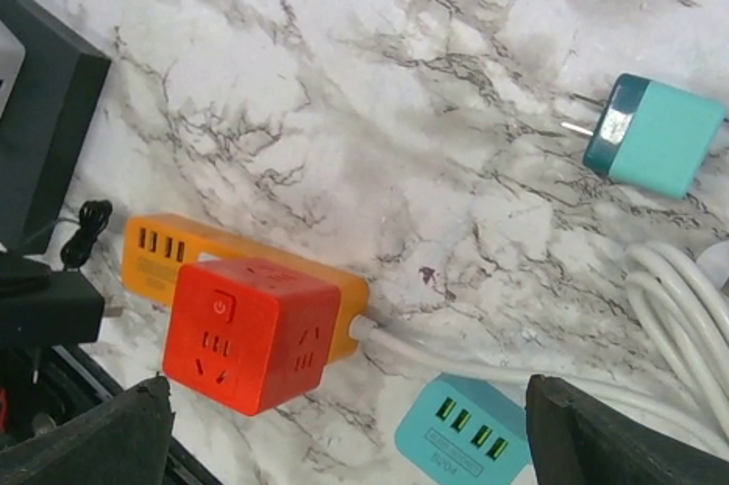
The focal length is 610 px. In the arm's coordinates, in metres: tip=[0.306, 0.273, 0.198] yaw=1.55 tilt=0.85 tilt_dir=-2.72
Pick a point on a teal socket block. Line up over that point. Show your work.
Teal socket block: pixel (654, 133)
Spot straight below the gripper: (522, 309)
Gap right in the picture ≈ 0.060 m
Gap up in the picture ≈ 0.079 m
Picture right, in the arm's axes = (cos(yaw), sin(yaw)) = (cos(1.55), sin(1.55)) = (0.021, 1.000)
Picture up, in the arm's axes = (-sin(yaw), cos(yaw)) = (-1.000, 0.021)
Move = gap right · picture right + gap up · picture up = 0.060 · (0.021, 1.000) + 0.079 · (-1.000, 0.021) = (-0.078, 0.062) m
Target = tip + move = (0.306, 0.273) + (-0.078, 0.062) = (0.228, 0.335) m
Length of the move = √((-0.078)² + 0.062²) = 0.100 m
Already lined up (within 0.02 m)? 0.100 ≥ 0.02, so no
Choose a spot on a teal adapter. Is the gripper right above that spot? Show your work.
Teal adapter: pixel (462, 434)
Spot straight below the gripper: (522, 309)
Gap right in the picture ≈ -0.023 m
Gap up in the picture ≈ -0.059 m
Picture right, in the arm's axes = (cos(yaw), sin(yaw)) = (cos(1.55), sin(1.55)) = (0.021, 1.000)
Picture up, in the arm's axes = (-sin(yaw), cos(yaw)) = (-1.000, 0.021)
Move = gap right · picture right + gap up · picture up = -0.023 · (0.021, 1.000) + (-0.059) · (-1.000, 0.021) = (0.059, -0.024) m
Target = tip + move = (0.306, 0.273) + (0.059, -0.024) = (0.365, 0.249) m
Length of the move = √(0.059² + (-0.024)²) = 0.064 m
Lined up (within 0.02 m)? 0.064 ≥ 0.02, so no
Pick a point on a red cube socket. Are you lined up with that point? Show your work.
Red cube socket: pixel (252, 320)
Spot straight below the gripper: (522, 309)
Gap right in the picture ≈ -0.100 m
Gap up in the picture ≈ 0.002 m
Picture right, in the arm's axes = (cos(yaw), sin(yaw)) = (cos(1.55), sin(1.55)) = (0.021, 1.000)
Picture up, in the arm's axes = (-sin(yaw), cos(yaw)) = (-1.000, 0.021)
Move = gap right · picture right + gap up · picture up = -0.100 · (0.021, 1.000) + 0.002 · (-1.000, 0.021) = (-0.004, -0.100) m
Target = tip + move = (0.306, 0.273) + (-0.004, -0.100) = (0.302, 0.173) m
Length of the move = √((-0.004)² + (-0.100)²) = 0.100 m
Lined up (within 0.02 m)? 0.100 ≥ 0.02, so no
